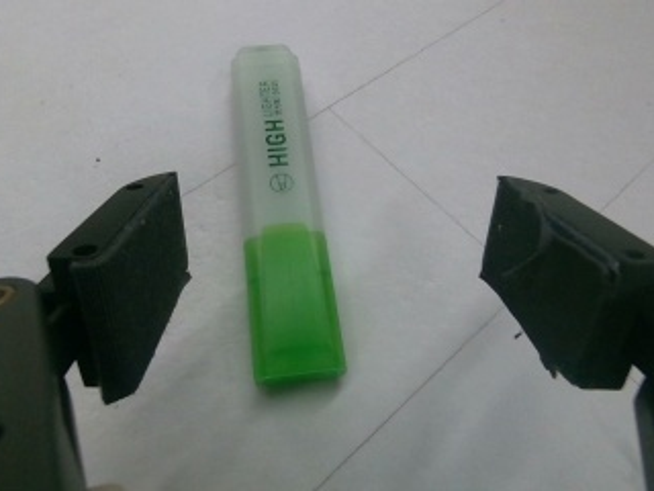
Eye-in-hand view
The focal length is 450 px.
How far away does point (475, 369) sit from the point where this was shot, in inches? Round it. Looks like 5 in.
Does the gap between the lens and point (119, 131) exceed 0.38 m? No.
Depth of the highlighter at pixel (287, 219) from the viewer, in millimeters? Looks like 130 mm.
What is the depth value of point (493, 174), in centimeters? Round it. 16 cm, roughly.
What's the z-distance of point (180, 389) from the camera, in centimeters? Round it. That's 12 cm.
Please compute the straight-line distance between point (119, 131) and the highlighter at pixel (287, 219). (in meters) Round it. That's roughly 0.08 m.
